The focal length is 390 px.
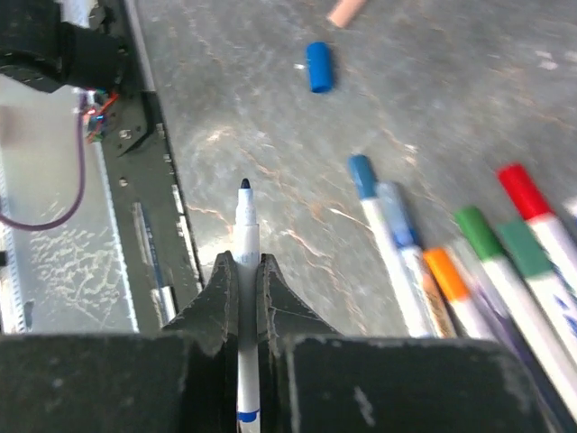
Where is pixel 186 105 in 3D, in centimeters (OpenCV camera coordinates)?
(-9.8, -10.7, 36.6)

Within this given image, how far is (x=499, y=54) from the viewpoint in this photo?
0.702 ft

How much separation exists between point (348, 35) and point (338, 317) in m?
0.19

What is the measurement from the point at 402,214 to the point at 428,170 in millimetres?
30

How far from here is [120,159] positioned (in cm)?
42.7

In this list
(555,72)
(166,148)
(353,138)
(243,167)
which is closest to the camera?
(555,72)

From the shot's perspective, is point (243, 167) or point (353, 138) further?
point (243, 167)

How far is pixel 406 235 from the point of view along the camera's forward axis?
234 mm

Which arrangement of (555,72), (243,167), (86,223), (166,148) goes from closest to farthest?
(555,72), (243,167), (166,148), (86,223)

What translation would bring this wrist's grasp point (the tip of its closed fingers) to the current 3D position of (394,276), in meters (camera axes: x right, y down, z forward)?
(0.077, 0.019, 0.089)

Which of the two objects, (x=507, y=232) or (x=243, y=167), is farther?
(x=243, y=167)

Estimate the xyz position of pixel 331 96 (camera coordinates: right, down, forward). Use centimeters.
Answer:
(2.9, -8.3, 27.4)

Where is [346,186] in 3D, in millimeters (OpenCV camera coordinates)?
(39, -20, 267)

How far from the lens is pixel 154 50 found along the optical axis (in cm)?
39.7

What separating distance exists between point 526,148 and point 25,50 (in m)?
0.37

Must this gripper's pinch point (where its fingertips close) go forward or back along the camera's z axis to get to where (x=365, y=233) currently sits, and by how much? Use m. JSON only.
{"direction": "forward", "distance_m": 0.111}

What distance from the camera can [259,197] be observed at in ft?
1.03

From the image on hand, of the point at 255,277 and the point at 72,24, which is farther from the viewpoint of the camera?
the point at 72,24

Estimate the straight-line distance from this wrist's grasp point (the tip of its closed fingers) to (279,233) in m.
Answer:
0.15

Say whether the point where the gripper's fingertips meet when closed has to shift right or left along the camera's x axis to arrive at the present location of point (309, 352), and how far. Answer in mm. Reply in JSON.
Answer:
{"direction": "right", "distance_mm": 16}

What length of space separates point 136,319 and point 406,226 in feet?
1.04

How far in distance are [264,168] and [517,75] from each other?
173 millimetres

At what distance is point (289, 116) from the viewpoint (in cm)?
29.5

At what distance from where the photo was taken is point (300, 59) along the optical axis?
288 mm

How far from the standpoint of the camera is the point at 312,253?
0.28m

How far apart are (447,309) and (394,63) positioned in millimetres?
151

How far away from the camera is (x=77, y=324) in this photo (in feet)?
1.64
